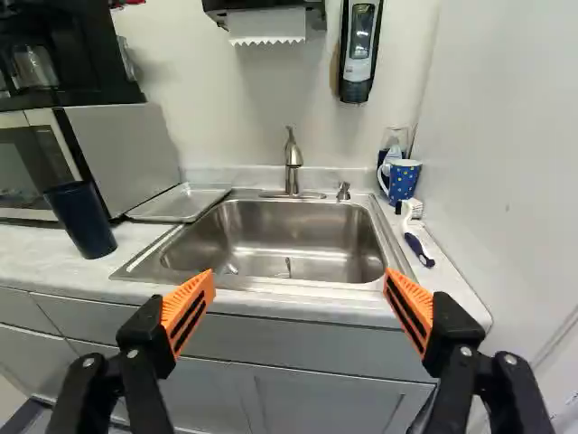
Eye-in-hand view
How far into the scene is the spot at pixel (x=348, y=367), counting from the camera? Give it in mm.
about 453 mm
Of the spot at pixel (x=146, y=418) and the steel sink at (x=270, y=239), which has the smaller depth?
the spot at pixel (x=146, y=418)
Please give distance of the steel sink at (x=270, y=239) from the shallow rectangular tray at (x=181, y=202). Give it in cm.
about 35.5 cm
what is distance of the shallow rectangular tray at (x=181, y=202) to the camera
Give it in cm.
about 79.6 cm
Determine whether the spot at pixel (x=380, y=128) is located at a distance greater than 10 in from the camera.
yep
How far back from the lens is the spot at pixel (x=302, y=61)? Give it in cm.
about 71.7 cm
